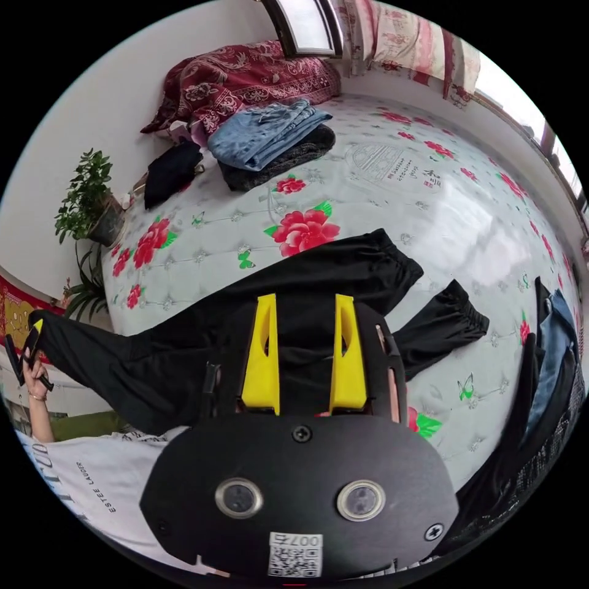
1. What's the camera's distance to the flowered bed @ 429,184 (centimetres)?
The camera is 37.7 centimetres from the flowered bed @ 429,184.
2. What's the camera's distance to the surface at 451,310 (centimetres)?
The camera is 25.8 centimetres from the surface at 451,310.
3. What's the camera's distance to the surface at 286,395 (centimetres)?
The camera is 27.5 centimetres from the surface at 286,395.
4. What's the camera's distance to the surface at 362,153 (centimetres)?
The camera is 46.0 centimetres from the surface at 362,153.
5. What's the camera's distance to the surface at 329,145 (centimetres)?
The camera is 45.7 centimetres from the surface at 329,145.
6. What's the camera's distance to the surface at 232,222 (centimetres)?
The camera is 43.8 centimetres from the surface at 232,222.
